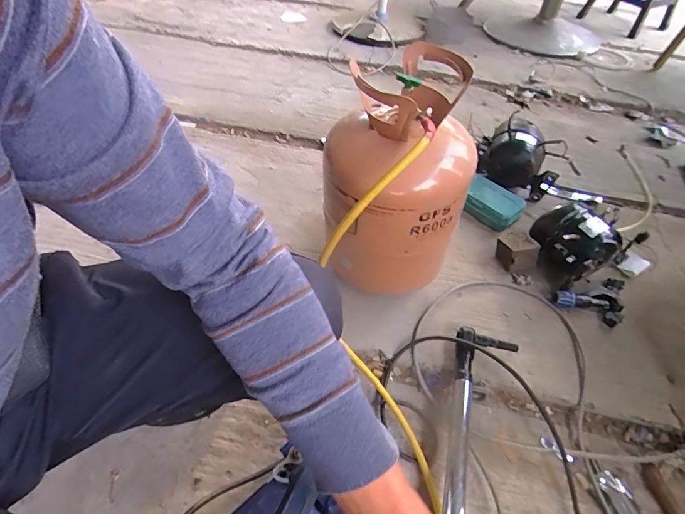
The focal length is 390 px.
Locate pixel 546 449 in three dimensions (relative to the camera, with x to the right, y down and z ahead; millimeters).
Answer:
(328, 311, 631)

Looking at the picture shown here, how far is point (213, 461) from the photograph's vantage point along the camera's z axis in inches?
23.77

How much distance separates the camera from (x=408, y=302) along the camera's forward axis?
771 mm

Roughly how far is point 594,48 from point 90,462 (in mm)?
2185

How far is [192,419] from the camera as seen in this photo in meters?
0.638

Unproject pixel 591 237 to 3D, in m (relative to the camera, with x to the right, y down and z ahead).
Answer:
(0.489, -0.039, 0.770)

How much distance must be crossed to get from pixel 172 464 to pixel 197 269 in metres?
0.462

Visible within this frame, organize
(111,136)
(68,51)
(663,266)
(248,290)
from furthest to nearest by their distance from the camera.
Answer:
(663,266), (248,290), (111,136), (68,51)

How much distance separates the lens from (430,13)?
5.677ft

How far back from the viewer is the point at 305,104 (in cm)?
130.2

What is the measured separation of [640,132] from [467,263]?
0.901 metres

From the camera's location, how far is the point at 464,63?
0.535 meters

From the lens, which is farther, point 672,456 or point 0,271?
point 672,456

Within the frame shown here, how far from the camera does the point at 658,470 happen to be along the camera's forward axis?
1.975 ft

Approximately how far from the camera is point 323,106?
129.9 centimetres

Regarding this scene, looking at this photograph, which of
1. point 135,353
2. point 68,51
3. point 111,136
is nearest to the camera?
point 68,51

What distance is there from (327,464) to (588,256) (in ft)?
2.242

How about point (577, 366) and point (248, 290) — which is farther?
point (577, 366)

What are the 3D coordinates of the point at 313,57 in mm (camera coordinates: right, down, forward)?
(-118, -810, 1588)

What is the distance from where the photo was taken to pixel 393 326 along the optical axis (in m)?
0.735

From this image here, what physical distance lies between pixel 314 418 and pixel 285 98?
1.232 m

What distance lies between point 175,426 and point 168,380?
319mm

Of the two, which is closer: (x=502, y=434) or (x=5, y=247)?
(x=5, y=247)
